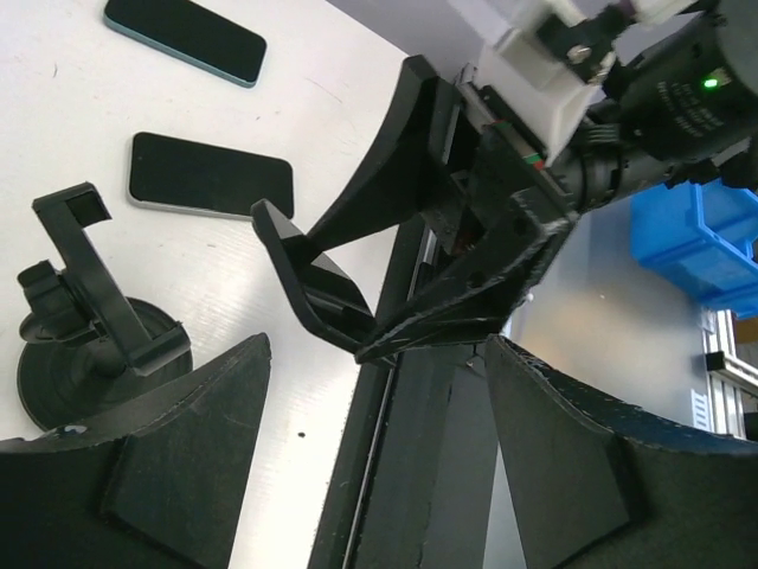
For this image, determine the depth of the blue-edged phone at column 180, row 29. Use m. No need to be exact.
0.46
What's the end-to-end length of the thin black phone at column 185, row 177? Use m. No need to be exact.
0.14
